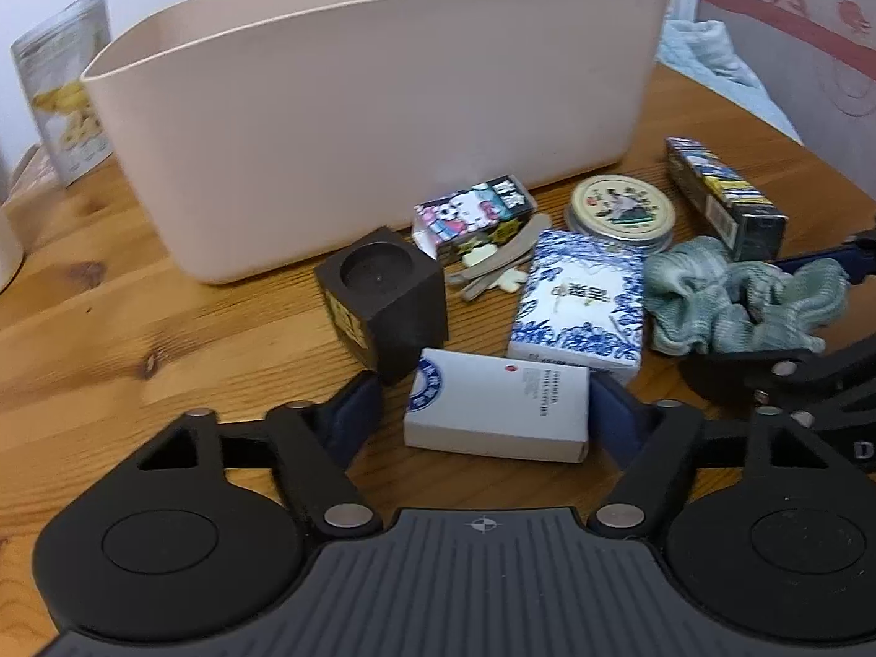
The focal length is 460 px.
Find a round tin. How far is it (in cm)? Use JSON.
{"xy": [615, 207], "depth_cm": 21.5}
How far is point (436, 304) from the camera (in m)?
0.158
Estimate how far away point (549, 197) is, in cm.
25.1
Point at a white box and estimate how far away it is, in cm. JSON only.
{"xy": [470, 403], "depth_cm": 14.4}
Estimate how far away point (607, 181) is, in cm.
23.0
